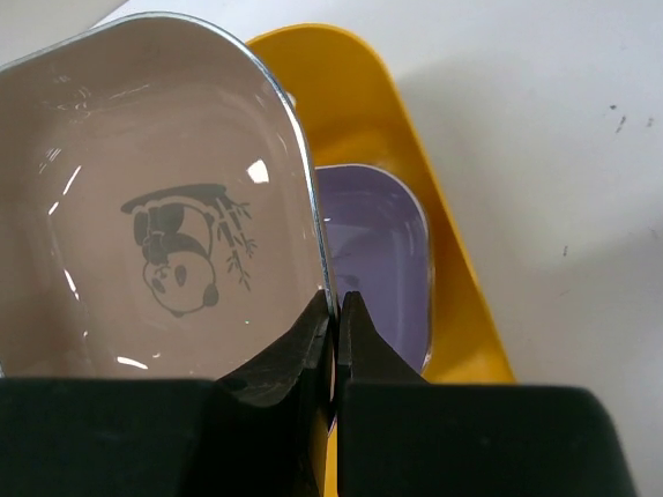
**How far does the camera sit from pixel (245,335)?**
0.179 m

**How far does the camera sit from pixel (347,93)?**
0.252 m

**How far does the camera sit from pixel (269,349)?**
0.096 m

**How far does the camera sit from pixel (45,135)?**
0.183 m

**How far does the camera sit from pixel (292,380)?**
0.077 m

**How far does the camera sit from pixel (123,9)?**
0.425 m

